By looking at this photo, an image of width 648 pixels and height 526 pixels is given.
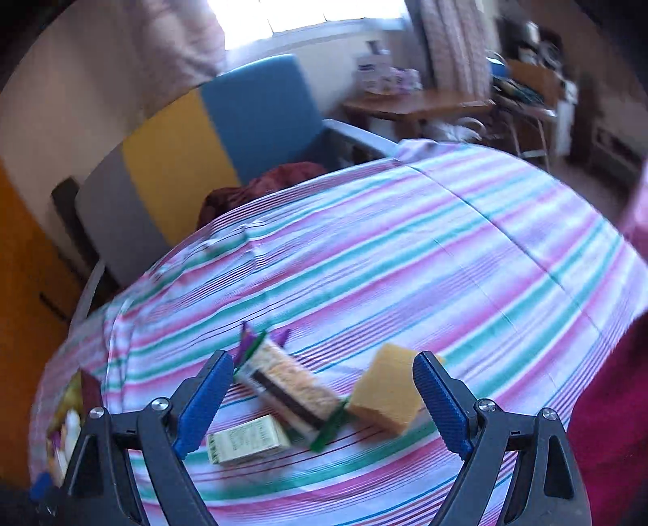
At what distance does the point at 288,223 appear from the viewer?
1.338 ft

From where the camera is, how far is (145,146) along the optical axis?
0.650m

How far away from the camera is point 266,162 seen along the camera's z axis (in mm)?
812

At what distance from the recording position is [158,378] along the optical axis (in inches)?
10.77

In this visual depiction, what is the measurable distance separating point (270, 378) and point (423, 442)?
14.2cm

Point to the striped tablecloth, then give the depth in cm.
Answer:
[446,251], 28.2 cm

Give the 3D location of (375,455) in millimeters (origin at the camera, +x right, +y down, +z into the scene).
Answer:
(44, 142, 165)

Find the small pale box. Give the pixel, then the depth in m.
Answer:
[247, 443], 0.171 m

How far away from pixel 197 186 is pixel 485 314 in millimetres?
934

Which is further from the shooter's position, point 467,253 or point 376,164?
point 376,164

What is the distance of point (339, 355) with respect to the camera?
24.0 centimetres

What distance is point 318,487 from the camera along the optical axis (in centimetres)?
15.7

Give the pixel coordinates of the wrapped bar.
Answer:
[292,389]

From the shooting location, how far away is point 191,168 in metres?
0.745

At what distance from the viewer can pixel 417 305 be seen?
250mm

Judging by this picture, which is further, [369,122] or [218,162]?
[369,122]

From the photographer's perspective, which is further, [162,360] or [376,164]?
[376,164]

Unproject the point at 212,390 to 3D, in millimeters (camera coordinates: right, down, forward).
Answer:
(-45, 44, 88)

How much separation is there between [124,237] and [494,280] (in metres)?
1.185

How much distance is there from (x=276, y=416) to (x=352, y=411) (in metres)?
0.081
